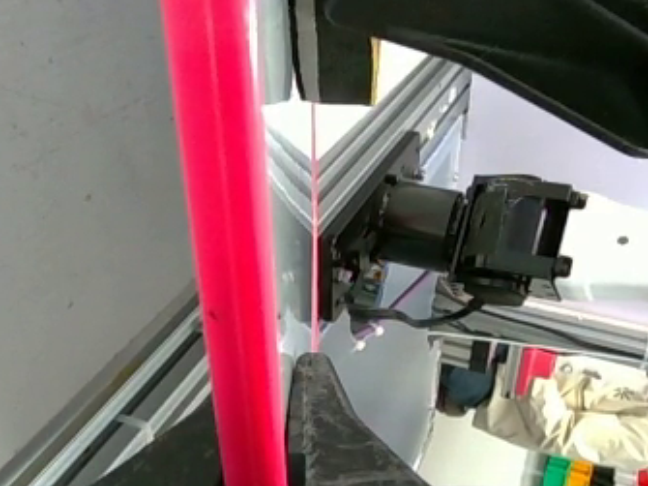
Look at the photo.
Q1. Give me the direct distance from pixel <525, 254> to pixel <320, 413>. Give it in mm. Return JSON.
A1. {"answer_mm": 421}

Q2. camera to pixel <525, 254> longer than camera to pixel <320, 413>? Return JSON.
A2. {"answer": true}

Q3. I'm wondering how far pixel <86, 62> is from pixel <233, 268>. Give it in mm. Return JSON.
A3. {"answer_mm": 206}

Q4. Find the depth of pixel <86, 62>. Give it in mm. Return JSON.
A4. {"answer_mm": 248}

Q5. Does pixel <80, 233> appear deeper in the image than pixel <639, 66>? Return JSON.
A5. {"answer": true}

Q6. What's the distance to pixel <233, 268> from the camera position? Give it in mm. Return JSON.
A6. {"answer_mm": 64}

